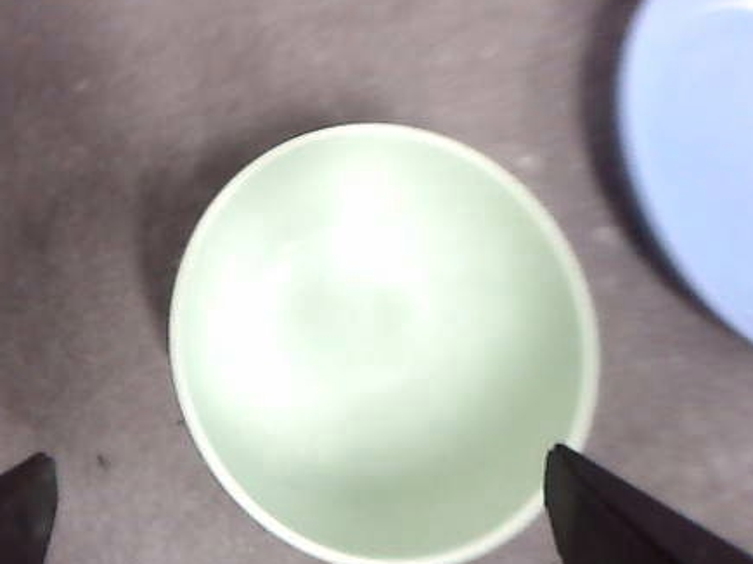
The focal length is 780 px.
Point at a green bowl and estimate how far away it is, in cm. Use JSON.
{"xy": [385, 343], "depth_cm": 29.7}
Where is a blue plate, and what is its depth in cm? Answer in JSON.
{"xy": [731, 82], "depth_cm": 35.7}
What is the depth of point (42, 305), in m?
0.274
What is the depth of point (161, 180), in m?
0.292
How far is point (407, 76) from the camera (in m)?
0.325
